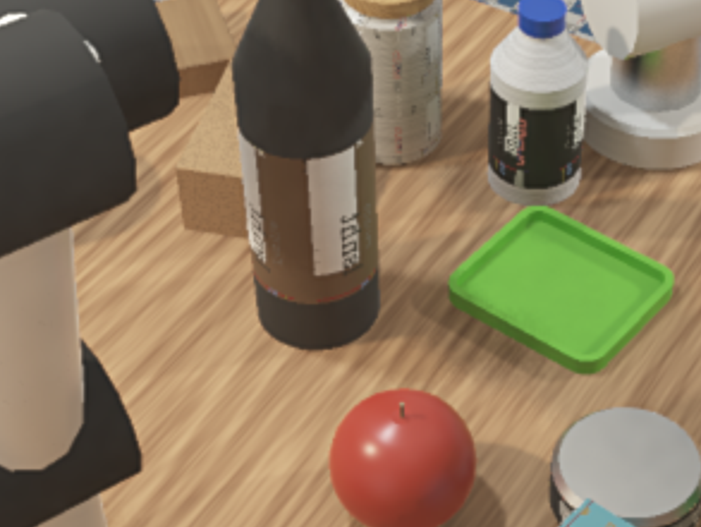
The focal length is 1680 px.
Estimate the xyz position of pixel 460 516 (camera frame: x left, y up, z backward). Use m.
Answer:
(-0.061, -0.139, -0.920)

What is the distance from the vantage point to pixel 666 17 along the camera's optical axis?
1043 mm

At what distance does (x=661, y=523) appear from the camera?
34.29 inches

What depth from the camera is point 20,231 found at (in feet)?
1.849

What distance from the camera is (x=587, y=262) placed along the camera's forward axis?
105.7 centimetres

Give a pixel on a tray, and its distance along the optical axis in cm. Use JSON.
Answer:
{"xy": [561, 288], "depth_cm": 104.1}

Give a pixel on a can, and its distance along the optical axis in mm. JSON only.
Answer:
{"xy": [630, 473], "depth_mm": 892}

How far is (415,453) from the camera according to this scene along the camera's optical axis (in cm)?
86.5

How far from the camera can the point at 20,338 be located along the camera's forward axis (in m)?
0.628

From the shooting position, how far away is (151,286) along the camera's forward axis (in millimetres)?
1060

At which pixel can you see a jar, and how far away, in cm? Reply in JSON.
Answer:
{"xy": [400, 46], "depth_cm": 106.2}

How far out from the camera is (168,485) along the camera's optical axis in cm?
94.4
